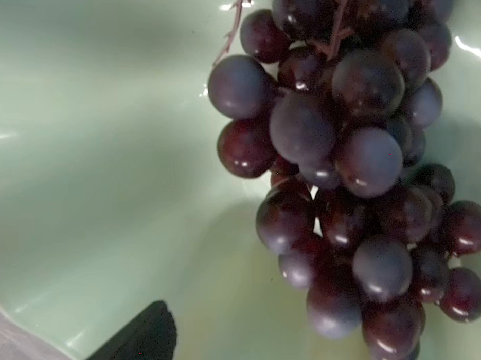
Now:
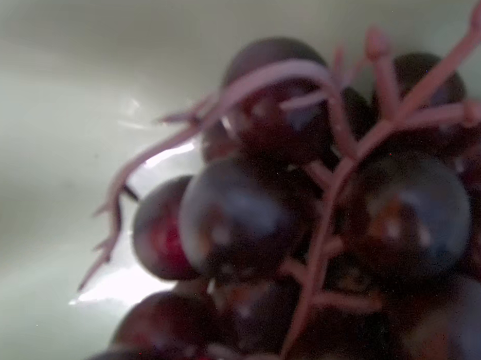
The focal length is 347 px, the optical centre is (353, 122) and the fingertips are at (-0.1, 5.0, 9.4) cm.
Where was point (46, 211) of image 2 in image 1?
[182, 45]
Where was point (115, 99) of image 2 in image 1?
out of view
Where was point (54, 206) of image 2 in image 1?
[186, 43]
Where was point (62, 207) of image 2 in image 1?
[191, 45]
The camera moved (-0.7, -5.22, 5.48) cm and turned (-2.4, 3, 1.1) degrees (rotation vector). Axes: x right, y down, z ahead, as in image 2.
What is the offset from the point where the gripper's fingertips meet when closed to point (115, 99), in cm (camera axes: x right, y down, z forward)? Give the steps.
Match in image 1: out of view, so can't triangulate
Estimated depth ≈ 8.1 cm
Right of the camera = (x − centre x) × depth / focal length = (115 − 353) × 8.1 / 347 = -5.6 cm
Down from the camera = (y − centre y) × depth / focal length = (99 − 122) × 8.1 / 347 = -0.5 cm
Offset = (right, down, depth) − fingertips = (-5.6, -0.5, 8.1) − (-0.1, 5.0, 9.4) = (-5.5, -5.5, -1.3) cm
Is that point where the fingertips would close? no
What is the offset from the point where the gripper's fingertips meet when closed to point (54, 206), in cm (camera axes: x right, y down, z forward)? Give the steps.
Match in image 1: (186, 43)
Lens distortion: small, but non-square pixels can throw off triangulation
Estimated depth ≈ 9.2 cm
Right of the camera = (x − centre x) × depth / focal length = (54 − 353) × 9.2 / 347 = -7.9 cm
Down from the camera = (y − centre y) × depth / focal length = (206 − 122) × 9.2 / 347 = 2.2 cm
Offset = (right, down, depth) − fingertips = (-7.9, 2.2, 9.2) − (-0.1, 5.0, 9.4) = (-7.8, -2.8, -0.2) cm
Is that point where the fingertips would close? no
